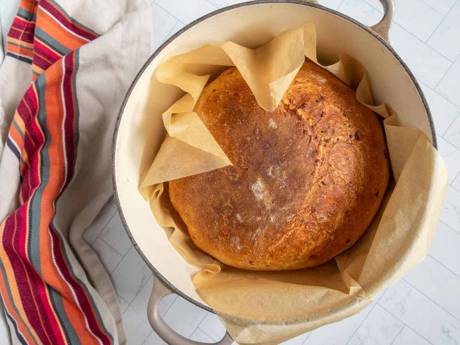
- Is the breadth of the round loaf of bread smaller than 100 millimeters? True or false?
- False
- Find the depth of the round loaf of bread.
- 513 millimeters
